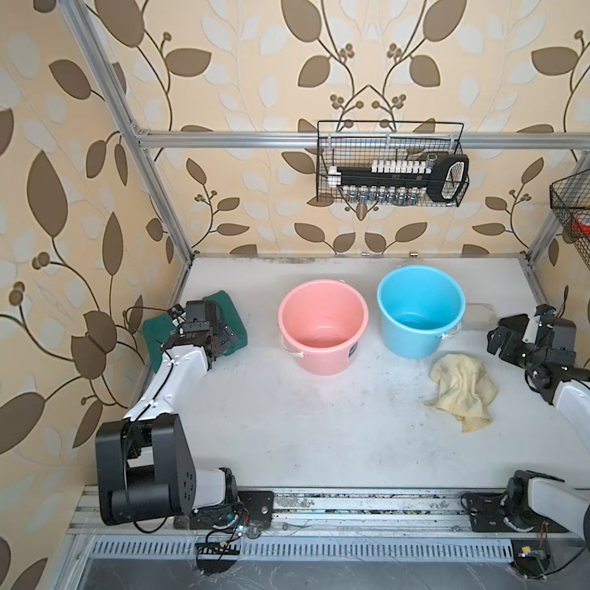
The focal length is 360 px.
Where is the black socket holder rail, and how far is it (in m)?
(443, 177), 0.854 m
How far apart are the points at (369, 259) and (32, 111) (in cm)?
89.9
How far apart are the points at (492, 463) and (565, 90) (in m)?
0.885
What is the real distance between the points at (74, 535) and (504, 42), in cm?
136.4
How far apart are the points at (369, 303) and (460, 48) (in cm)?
59.7
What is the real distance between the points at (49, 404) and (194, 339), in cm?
32.7
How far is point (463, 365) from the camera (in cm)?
87.7
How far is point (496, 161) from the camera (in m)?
0.989
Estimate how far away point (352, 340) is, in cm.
81.1
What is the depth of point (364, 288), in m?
0.906
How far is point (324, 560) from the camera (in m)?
0.706
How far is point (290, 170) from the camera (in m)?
1.014
